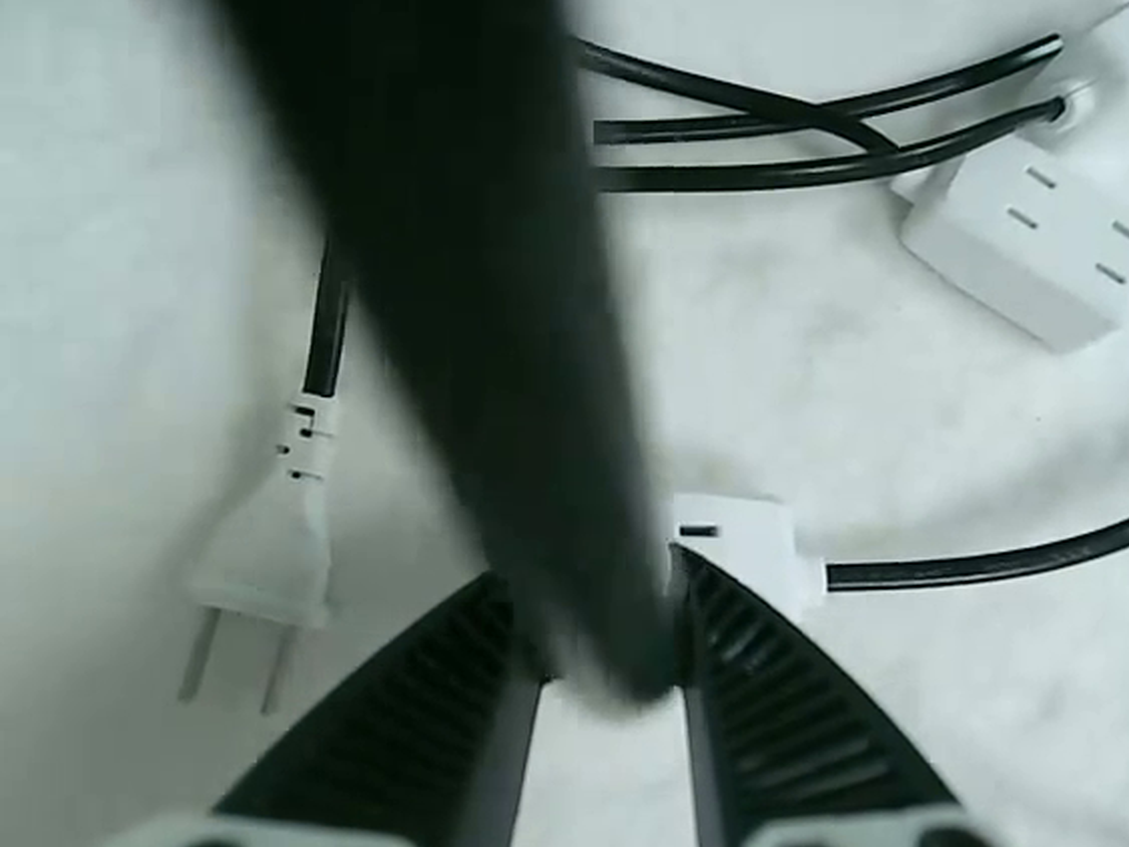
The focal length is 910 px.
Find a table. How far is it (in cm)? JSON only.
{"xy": [121, 201], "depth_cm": 17.8}
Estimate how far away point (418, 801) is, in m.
0.084
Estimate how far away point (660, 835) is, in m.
0.163
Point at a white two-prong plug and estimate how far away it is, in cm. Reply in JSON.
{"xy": [263, 556], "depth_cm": 15.8}
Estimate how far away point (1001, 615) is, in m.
0.186
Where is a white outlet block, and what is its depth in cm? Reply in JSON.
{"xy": [1029, 239], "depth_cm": 19.1}
